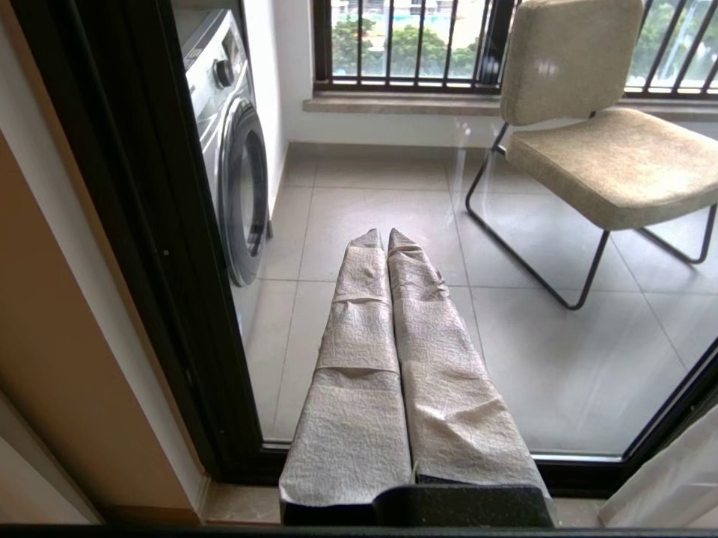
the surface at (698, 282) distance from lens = 1.55 meters.
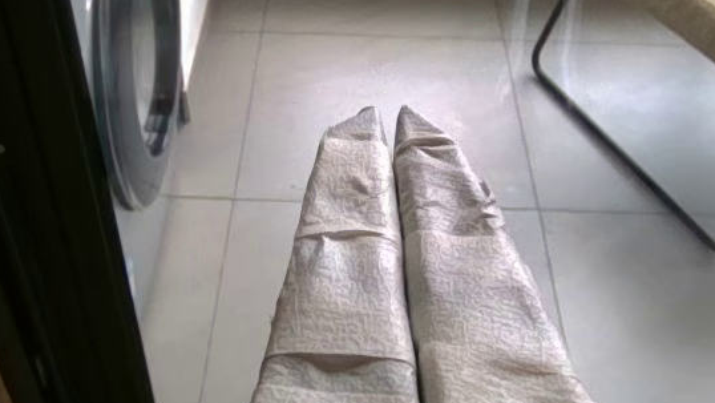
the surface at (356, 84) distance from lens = 1.73 meters.
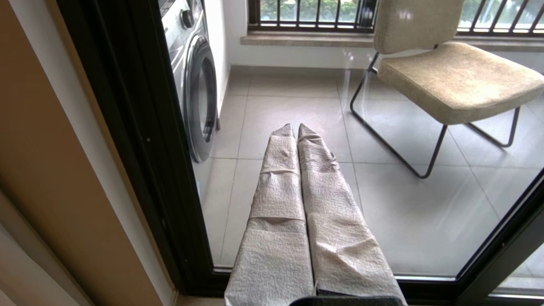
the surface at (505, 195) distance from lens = 1.38 meters.
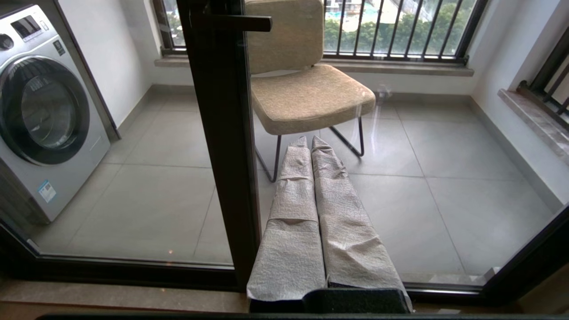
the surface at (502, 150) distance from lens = 1.59 meters.
